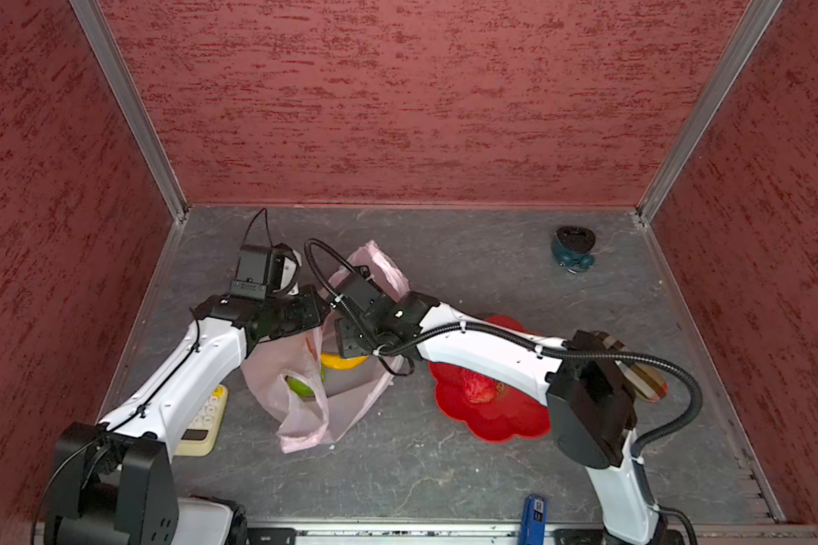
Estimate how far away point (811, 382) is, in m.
0.79
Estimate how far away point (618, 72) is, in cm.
98.5
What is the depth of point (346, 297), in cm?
67.7
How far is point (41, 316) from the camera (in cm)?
78.2
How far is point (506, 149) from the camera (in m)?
1.13
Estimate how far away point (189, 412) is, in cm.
50.4
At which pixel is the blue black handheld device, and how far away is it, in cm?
(532, 536), 75.5 cm
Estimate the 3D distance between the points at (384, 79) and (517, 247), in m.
0.49
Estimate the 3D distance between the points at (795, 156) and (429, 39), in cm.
66.0
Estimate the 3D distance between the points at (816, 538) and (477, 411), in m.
0.56
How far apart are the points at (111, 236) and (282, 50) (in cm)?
50.2
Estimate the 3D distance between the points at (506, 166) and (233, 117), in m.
0.64
